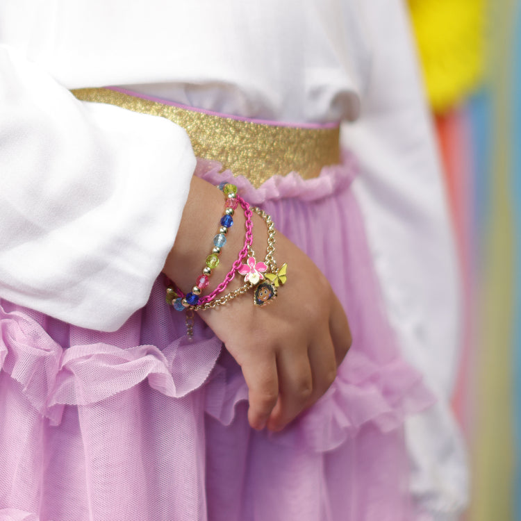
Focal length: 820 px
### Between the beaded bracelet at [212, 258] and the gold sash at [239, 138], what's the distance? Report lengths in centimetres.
6.4 centimetres

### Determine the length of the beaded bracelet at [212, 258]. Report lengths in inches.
2.1 inches

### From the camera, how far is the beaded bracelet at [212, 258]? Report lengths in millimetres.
315 millimetres

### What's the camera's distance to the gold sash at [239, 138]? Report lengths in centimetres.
35.2 centimetres

